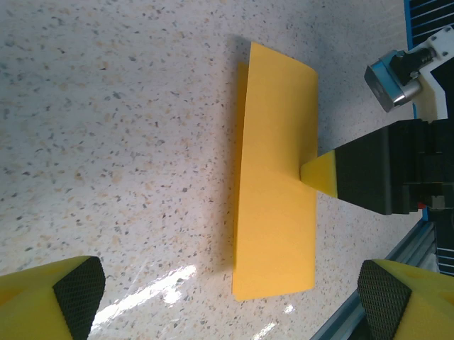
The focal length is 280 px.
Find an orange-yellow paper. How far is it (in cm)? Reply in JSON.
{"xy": [274, 205], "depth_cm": 22.4}
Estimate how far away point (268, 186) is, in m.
0.222
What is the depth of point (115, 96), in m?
0.163
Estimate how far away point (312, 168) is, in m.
0.220
